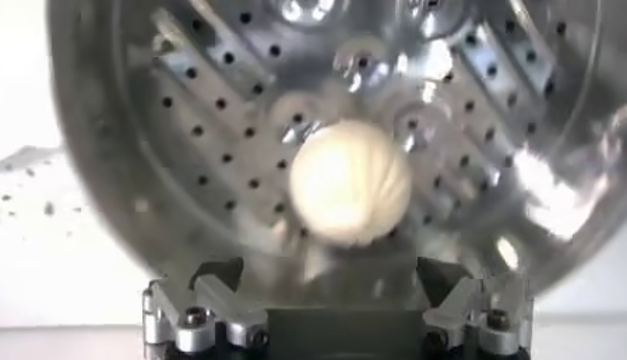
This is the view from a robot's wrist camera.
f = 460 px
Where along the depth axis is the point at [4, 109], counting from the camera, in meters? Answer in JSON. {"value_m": 0.407}
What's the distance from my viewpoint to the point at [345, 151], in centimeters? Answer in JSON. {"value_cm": 26.4}
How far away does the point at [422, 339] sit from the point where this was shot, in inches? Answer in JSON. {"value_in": 6.0}
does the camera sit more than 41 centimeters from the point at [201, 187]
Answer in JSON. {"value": false}
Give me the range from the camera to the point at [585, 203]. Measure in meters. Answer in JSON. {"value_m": 0.267}
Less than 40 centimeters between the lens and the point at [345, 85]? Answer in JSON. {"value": true}
